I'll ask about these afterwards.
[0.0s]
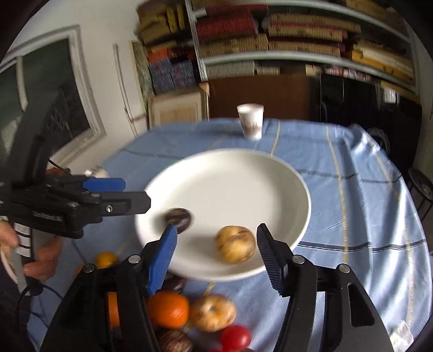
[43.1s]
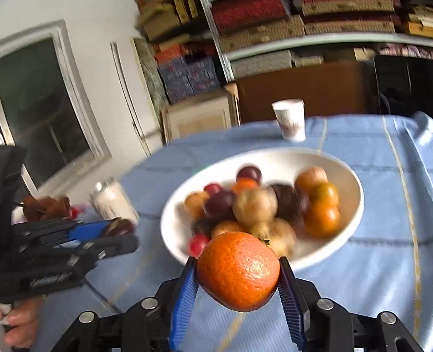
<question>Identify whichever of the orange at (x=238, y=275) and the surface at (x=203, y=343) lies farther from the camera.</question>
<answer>the surface at (x=203, y=343)</answer>
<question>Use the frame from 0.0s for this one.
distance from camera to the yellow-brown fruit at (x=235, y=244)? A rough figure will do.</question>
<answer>roughly 16 cm</answer>
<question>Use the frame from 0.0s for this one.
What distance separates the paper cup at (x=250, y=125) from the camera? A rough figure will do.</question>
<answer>roughly 42 cm</answer>
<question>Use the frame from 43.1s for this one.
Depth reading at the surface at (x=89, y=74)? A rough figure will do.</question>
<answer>roughly 122 cm</answer>
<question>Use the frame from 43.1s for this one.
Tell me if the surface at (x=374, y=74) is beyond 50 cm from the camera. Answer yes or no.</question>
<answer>yes</answer>
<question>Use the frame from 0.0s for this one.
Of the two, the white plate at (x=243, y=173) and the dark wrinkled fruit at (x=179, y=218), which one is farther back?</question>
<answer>the white plate</answer>
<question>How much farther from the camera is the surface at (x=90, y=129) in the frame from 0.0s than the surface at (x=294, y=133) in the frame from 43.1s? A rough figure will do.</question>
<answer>59 cm</answer>
